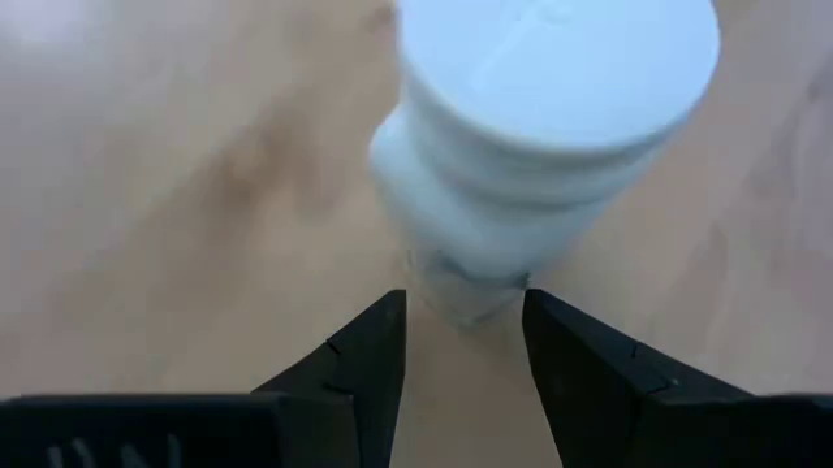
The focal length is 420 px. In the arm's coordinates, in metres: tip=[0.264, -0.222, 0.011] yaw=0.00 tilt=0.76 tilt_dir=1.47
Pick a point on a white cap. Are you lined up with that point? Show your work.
White cap: pixel (560, 59)
Spot straight below the gripper: (458, 311)
Error right in the picture ≈ 0.003 m
Error up in the picture ≈ 0.018 m
Picture right, in the arm's axes = (cos(yaw), sin(yaw)) = (cos(0.00), sin(0.00)) = (1.000, 0.000)
Picture up, in the arm's axes = (-sin(yaw), cos(yaw)) = (0.000, 1.000)
Move = error right * picture right + error up * picture up = 0.003 * (1.000, 0.000) + 0.018 * (0.000, 1.000) = (0.003, 0.018) m
New position = tip + move = (0.264, -0.222) + (0.003, 0.018) = (0.267, -0.204) m
Distance to move = sqrt(0.003^2 + 0.018^2) = 0.018 m
Lined up (within 0.02 m)? 0.018 < 0.02, so yes
